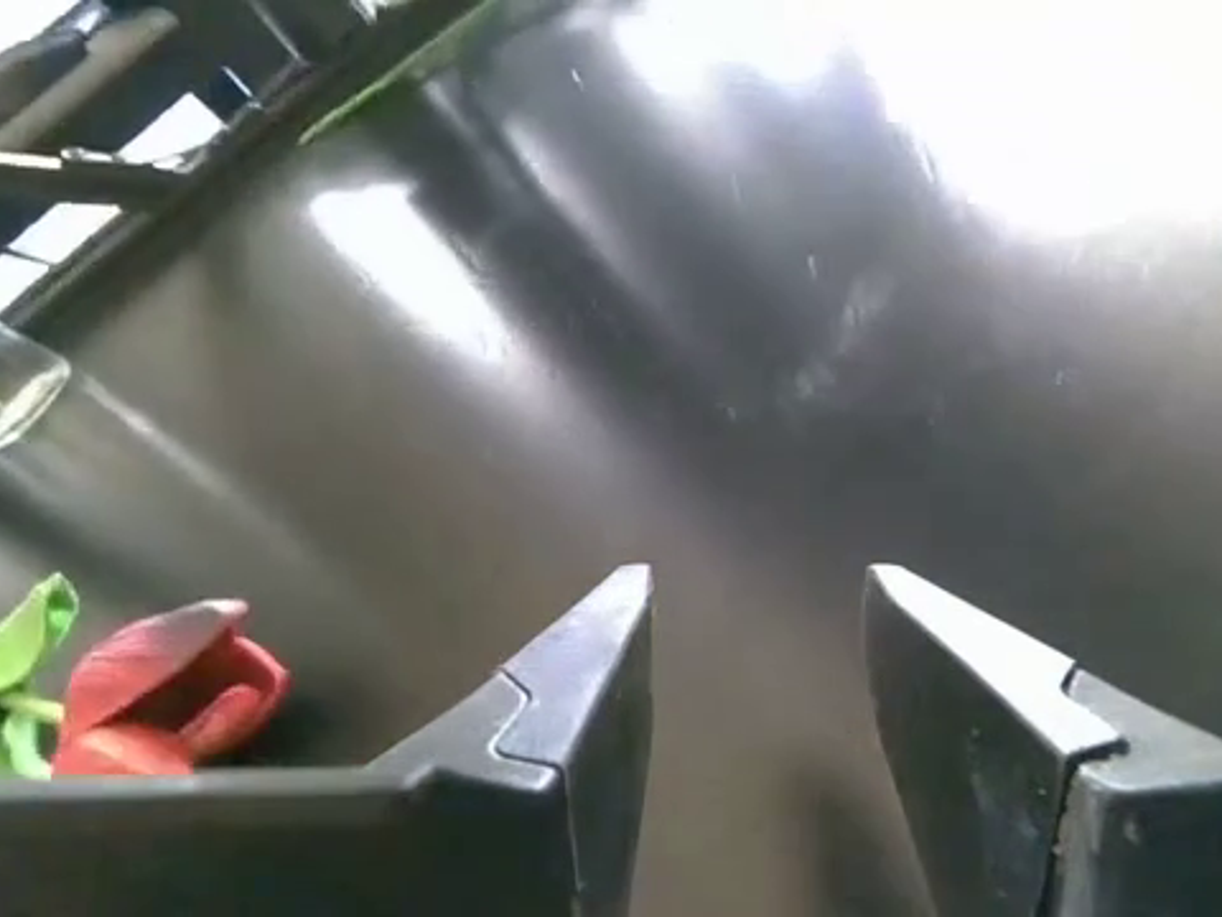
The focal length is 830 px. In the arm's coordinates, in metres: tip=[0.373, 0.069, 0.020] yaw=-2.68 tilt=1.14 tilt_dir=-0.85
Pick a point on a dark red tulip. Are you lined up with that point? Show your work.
Dark red tulip: at (176, 689)
Where the gripper would land if lowered vertically: (857, 684)
Offset right in the image ≈ -0.136 m
Offset up in the image ≈ 0.019 m
Image right, in the arm's axes = (cos(yaw), sin(yaw)) = (cos(-2.68), sin(-2.68)) = (-0.895, -0.445)
Image up, in the arm's axes = (-sin(yaw), cos(yaw)) = (0.445, -0.895)
Move = offset right × image right + offset up × image up = -0.136 × (-0.895, -0.445) + 0.019 × (0.445, -0.895) = (0.130, 0.044) m
Target = tip + move = (0.373, 0.069) + (0.130, 0.044) = (0.503, 0.113) m
Length of the move = √(0.130² + 0.044²) = 0.137 m
Lined up (within 0.02 m)? 0.137 ≥ 0.02, so no
